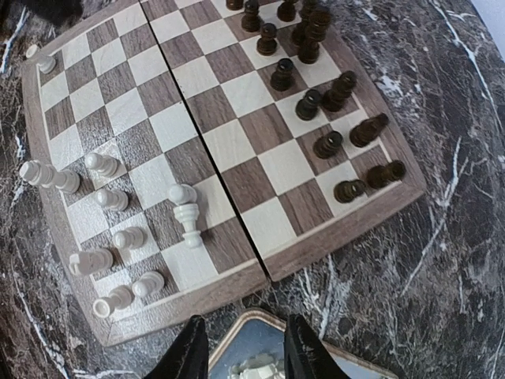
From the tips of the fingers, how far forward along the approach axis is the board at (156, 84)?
14.3 centimeters.

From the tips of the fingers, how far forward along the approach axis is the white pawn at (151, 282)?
5.8 centimeters.

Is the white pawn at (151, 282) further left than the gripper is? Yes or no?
yes

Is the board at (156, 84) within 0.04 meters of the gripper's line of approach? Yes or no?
no

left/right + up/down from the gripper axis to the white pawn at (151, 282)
Left by 6.1 centimeters; down by 3.6 centimeters.

